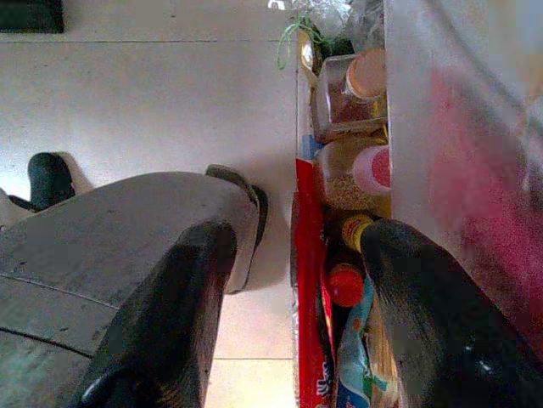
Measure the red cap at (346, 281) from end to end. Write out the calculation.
Actual span ≈ 4.2 cm
Opposite edges: (346, 263), (346, 307)
Span in the image = 307 - 263 = 44 px
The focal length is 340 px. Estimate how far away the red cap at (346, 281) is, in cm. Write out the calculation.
Distance = focal length × actual span / span in the image = 340 × 4.2 / 44 = 32.5 cm
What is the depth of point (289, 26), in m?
0.584
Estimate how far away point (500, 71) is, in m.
0.093
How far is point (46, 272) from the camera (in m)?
0.108
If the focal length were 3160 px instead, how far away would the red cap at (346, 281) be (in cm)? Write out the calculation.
Distance = focal length × actual span / span in the image = 3160 × 4.2 / 44 = 301.6 cm
